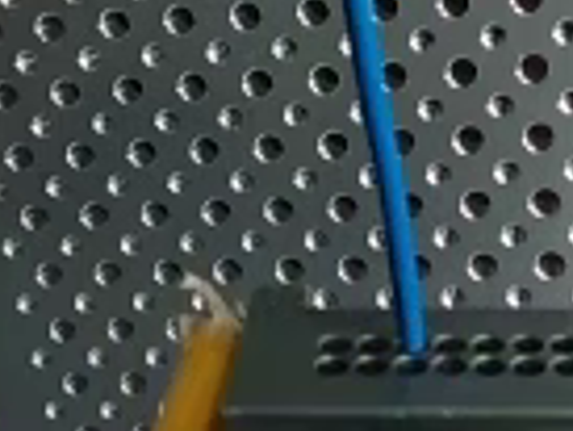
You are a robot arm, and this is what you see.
Q1. Could you tell me how far apart the spot at pixel 244,73 and the spot at pixel 102,56 really are (cm)? Roughly is fine. Answer in JSON.
A1. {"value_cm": 4}

Q2. Length of the straight line joining the spot at pixel 56,403 and the spot at pixel 449,56 (cm)? Roughly is fine. Answer in JSON.
A2. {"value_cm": 19}

Q3. I need the actual distance from the spot at pixel 60,148 to the spot at pixel 140,320, not the on-screen one. Give it in cm. Roughly is fine. Answer in JSON.
A3. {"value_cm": 6}

Q4. Along the viewing direction, how far away is the spot at pixel 56,403 (cm)? Roughly is fine. Answer in JSON.
A4. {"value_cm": 44}

Q5. Is it the case that the spot at pixel 449,56 is closer to the camera than the spot at pixel 140,320? Answer in JSON.
A5. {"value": true}

